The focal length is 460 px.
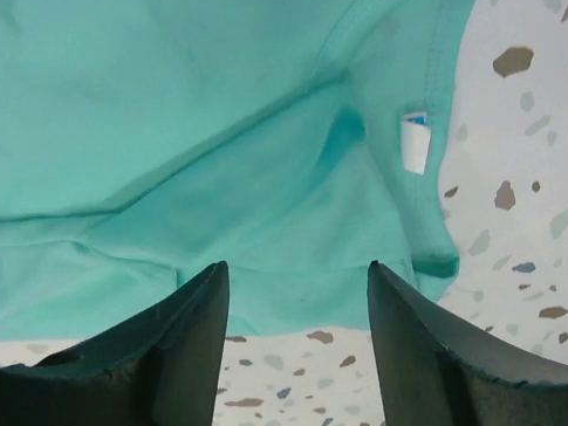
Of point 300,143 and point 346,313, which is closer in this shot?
point 300,143

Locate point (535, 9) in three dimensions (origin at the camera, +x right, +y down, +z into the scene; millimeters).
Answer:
(115, -93, 205)

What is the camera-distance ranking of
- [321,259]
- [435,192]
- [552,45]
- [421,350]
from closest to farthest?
1. [421,350]
2. [552,45]
3. [435,192]
4. [321,259]

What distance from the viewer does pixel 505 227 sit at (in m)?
0.275

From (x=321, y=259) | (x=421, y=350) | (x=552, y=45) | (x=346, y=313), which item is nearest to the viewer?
(x=421, y=350)

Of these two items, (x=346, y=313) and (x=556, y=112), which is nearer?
(x=556, y=112)

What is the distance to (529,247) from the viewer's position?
0.285 m

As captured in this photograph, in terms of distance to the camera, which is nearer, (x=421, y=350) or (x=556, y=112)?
(x=421, y=350)

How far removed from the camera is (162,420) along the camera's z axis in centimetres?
8.0

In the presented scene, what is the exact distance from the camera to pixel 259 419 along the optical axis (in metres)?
0.387

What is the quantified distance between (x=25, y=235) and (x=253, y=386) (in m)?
0.198

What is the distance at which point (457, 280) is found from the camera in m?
0.299

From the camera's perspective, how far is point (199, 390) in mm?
107

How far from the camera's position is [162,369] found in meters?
0.079

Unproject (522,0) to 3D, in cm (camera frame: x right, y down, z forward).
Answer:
(10.8, -9.6, 20.2)

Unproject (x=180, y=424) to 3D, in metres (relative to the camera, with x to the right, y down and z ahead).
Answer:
(-0.020, 0.042, 0.091)

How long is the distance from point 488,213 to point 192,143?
17.5cm

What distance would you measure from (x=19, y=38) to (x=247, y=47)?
10.1 centimetres

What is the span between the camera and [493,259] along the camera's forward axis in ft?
0.952

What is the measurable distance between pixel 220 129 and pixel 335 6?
8.0 cm

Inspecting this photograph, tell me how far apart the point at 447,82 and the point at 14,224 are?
0.806 ft

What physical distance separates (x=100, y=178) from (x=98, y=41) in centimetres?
7.3

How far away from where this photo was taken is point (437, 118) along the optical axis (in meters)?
0.234
